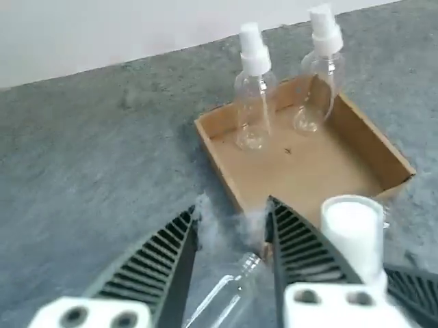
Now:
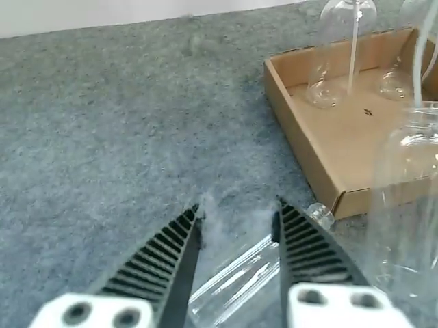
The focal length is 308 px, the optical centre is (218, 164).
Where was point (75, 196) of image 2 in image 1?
[44, 270]
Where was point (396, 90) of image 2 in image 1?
[309, 124]
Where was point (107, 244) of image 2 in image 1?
hidden
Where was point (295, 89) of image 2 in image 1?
[225, 137]
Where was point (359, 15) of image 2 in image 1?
[264, 87]
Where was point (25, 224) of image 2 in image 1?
[5, 304]
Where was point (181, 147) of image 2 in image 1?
[132, 206]
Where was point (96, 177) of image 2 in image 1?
[60, 248]
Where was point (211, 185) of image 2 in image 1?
hidden
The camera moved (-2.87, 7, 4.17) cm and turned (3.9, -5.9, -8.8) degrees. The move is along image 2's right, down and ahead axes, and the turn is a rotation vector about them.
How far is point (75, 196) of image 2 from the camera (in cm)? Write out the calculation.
In image 1: (44, 270)
Lens distortion: small
Without the rotation = (44, 270) rotated by (-3.9, 5.9, 8.8) degrees = (65, 263)
Disparity in y = 263 − 196 = 67 px
Pixels from centre = 263 − 164 = 99 px
Depth = (focal length × move down − pixels from centre × move ahead) / disparity = (308 × 7 − 99 × 4.17) / 67 = (2156 − 412.83) / 67 = 1743.17 / 67 = 26.0 cm
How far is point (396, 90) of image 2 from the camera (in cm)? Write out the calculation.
In image 1: (309, 124)
Lens distortion: small
Without the rotation = (309, 124) rotated by (-3.9, 5.9, 8.8) degrees = (348, 161)
Disparity in y = 161 − 90 = 71 px
Pixels from centre = 161 − 164 = -3 px
Depth = (focal length × move down − pixels from centre × move ahead) / disparity = (308 × 7 − (-3) × 4.17) / 71 = (2156 − (-12.51)) / 71 = 2168.51 / 71 = 30.5 cm
